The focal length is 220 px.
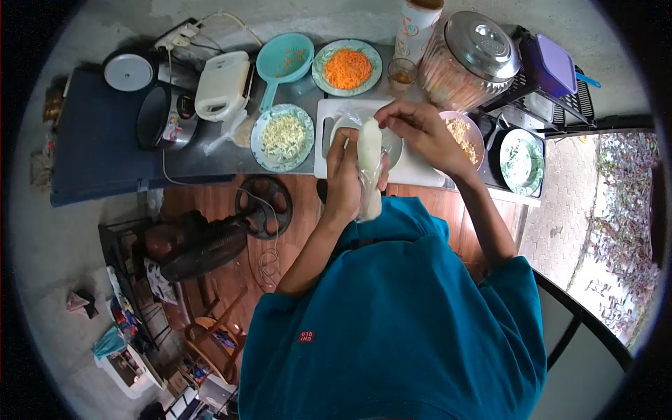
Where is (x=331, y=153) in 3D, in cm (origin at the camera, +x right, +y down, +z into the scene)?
(-0.9, -7.9, 27.7)

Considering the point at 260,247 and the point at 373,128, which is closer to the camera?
the point at 373,128

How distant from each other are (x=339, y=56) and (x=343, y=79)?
0.089m

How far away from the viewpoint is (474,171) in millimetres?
229

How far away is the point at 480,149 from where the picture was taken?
0.516 metres

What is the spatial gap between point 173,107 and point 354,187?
0.703 meters

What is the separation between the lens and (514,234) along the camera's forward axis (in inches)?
52.41

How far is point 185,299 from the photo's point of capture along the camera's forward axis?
136.9 centimetres

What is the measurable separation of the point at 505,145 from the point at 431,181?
0.295 meters

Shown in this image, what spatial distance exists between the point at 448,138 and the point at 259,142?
590mm

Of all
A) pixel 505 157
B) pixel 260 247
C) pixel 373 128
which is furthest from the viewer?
pixel 260 247

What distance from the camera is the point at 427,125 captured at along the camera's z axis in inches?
9.07

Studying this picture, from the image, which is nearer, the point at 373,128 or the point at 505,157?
the point at 373,128

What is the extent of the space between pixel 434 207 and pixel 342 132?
4.037ft

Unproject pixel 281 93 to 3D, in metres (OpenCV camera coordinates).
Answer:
(-0.200, -0.428, 0.664)

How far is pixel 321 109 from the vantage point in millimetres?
606

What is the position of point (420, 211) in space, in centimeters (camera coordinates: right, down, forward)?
(20.0, -0.4, 49.5)

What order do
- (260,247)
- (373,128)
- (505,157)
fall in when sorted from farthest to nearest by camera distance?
(260,247), (505,157), (373,128)

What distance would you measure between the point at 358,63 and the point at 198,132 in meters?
0.662

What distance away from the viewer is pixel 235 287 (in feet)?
5.487

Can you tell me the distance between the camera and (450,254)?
30.9 centimetres

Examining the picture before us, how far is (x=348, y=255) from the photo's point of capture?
401mm

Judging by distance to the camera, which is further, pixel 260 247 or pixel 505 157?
pixel 260 247
